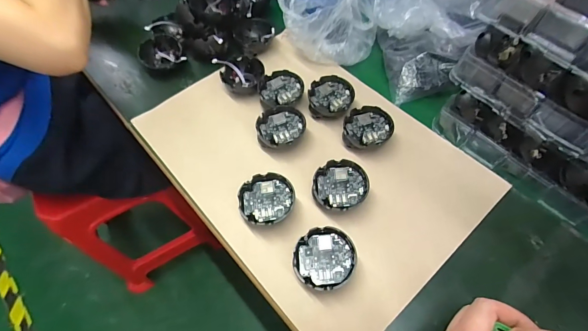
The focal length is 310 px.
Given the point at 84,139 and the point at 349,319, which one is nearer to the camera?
the point at 349,319

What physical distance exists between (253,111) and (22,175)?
0.466 m

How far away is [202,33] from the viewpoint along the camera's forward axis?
55.0 cm

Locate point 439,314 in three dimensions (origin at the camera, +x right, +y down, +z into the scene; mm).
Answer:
(165, 168, 328)

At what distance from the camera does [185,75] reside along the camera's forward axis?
1.997ft

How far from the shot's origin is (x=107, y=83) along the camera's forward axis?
22.24 inches

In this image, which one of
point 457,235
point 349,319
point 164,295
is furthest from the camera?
point 164,295

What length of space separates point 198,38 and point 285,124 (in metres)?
0.227

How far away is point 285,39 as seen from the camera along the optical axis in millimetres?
594

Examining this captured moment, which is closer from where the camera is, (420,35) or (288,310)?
(288,310)

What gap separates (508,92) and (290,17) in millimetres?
365

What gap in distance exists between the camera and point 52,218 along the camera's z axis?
0.759m

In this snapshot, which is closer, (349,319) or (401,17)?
(349,319)

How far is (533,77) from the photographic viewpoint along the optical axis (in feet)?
1.119

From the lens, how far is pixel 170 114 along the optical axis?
1.727 ft

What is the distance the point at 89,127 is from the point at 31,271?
2.923 ft

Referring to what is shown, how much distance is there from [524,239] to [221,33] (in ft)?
1.841

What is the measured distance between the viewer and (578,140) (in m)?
0.329

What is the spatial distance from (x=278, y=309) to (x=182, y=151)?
10.88 inches

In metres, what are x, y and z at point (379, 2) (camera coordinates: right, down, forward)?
(0.150, -0.283, 0.539)

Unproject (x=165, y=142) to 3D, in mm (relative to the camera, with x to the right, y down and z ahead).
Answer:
(-197, -35, 498)

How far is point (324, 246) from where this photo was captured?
1.176 ft

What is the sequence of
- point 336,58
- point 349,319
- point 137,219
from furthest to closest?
point 137,219, point 336,58, point 349,319
